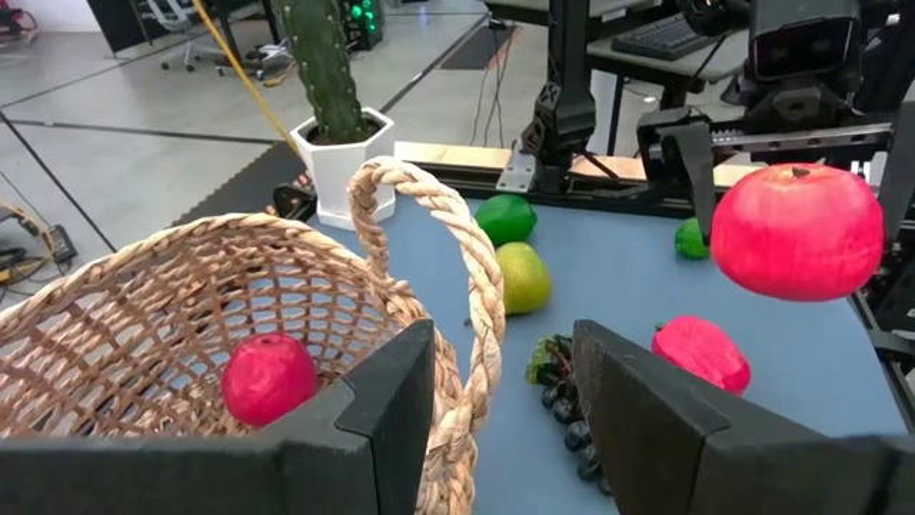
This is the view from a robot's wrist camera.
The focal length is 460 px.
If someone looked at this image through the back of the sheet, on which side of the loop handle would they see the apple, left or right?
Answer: Left.
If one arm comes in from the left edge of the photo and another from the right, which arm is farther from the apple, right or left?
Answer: Left.
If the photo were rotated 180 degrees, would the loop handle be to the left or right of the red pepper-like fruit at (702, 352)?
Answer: Right.
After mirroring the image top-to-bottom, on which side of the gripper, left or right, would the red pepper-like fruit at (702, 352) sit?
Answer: Right.
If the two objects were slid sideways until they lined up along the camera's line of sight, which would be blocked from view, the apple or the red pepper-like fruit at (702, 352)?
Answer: The red pepper-like fruit.
